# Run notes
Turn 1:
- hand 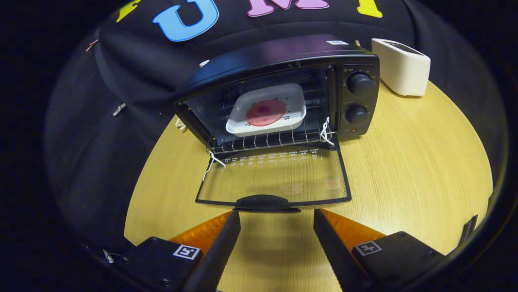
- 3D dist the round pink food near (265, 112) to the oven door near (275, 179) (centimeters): 15
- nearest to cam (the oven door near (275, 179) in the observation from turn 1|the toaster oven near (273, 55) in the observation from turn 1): toaster oven
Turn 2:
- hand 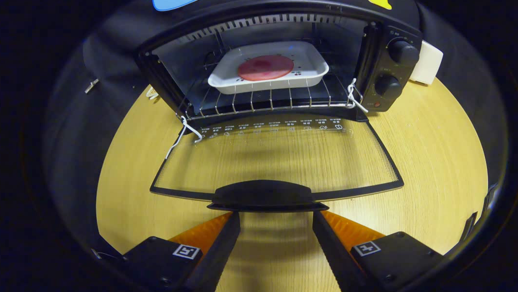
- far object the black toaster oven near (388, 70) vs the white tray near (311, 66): white tray
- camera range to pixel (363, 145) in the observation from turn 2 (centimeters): 19
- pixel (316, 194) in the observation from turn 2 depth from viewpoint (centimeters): 14
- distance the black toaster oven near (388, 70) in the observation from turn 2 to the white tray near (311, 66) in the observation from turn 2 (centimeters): 11
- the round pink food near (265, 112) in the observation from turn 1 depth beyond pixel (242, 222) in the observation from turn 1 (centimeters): 5
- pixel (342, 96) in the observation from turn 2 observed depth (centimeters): 17
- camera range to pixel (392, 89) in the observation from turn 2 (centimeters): 14
